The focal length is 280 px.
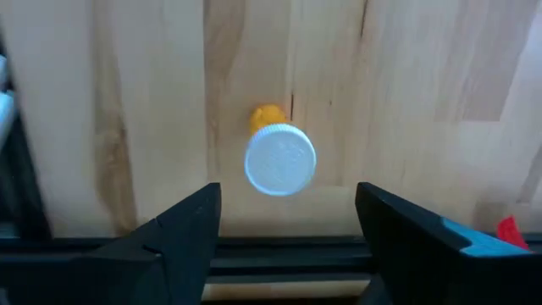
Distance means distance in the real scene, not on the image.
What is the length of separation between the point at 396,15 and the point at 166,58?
0.393ft

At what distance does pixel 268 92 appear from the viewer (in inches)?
5.90

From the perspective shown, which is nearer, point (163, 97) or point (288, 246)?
point (163, 97)

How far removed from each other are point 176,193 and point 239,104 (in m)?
0.07

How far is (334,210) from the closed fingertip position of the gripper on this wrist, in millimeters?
75

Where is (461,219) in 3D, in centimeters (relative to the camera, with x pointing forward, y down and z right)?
(18.6, 4.4, 12.7)

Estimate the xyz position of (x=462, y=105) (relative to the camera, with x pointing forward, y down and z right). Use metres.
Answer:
(0.159, -0.028, 0.110)

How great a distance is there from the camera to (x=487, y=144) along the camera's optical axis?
0.17 meters

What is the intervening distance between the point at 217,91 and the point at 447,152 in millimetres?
142

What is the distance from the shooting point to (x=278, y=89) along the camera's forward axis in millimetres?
150

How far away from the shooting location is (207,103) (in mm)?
150

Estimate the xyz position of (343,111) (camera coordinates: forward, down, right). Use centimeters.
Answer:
(15.6, -2.4, 4.0)

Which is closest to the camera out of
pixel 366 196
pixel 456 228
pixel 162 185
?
pixel 456 228

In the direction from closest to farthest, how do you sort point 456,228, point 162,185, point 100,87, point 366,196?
1. point 456,228
2. point 366,196
3. point 100,87
4. point 162,185

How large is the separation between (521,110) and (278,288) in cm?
18.7

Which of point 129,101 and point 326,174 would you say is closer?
point 129,101

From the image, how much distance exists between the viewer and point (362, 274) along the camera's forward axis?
172 mm

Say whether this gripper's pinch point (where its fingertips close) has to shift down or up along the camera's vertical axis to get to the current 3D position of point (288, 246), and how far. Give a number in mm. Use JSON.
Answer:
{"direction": "down", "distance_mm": 39}

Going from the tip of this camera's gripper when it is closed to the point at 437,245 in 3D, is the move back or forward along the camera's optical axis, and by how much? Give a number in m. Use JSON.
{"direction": "back", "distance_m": 0.043}

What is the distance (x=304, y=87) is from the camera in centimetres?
15.0

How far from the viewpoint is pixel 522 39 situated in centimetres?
14.9

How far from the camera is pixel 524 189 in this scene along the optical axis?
181 mm

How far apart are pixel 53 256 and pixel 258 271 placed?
119 millimetres

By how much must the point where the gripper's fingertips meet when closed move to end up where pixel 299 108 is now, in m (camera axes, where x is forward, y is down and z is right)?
(0.045, -0.044, 0.004)

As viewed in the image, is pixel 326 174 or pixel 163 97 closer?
pixel 163 97

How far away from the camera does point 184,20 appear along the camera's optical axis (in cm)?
13.6

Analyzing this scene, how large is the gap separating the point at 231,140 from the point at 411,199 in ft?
0.39
